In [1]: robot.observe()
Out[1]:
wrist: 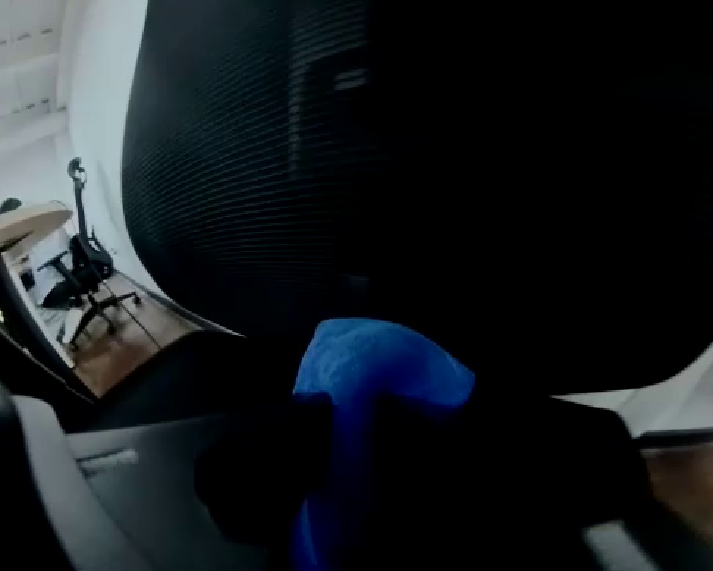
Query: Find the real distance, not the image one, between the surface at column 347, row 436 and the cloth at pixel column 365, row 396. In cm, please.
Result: 2.2
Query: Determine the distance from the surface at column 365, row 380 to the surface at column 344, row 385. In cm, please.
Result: 1.0
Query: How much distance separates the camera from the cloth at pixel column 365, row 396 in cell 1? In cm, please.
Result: 9.4
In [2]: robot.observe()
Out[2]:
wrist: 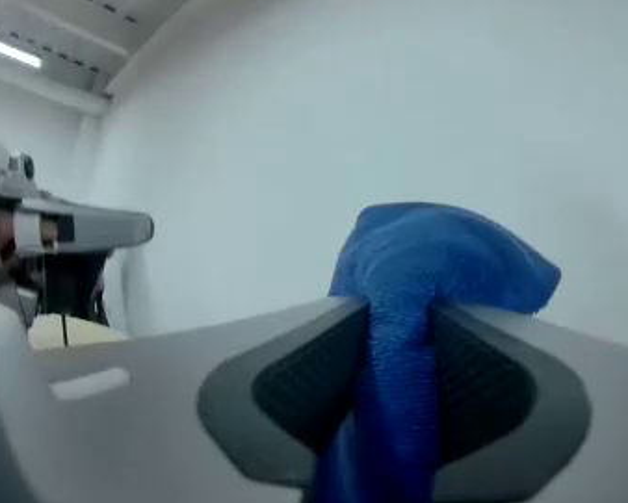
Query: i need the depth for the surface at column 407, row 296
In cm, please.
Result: 10.8
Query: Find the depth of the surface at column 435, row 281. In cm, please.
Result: 10.4
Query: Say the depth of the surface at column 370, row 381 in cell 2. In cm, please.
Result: 11.8
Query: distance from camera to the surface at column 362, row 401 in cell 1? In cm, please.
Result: 9.3
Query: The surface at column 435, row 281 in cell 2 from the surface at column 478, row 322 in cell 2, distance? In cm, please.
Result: 2.7
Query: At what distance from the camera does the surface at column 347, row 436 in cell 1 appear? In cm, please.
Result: 9.0
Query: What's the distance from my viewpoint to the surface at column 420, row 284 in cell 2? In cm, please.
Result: 10.6
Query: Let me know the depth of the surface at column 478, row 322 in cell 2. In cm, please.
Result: 8.0
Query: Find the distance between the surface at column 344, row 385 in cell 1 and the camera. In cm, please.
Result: 9.5
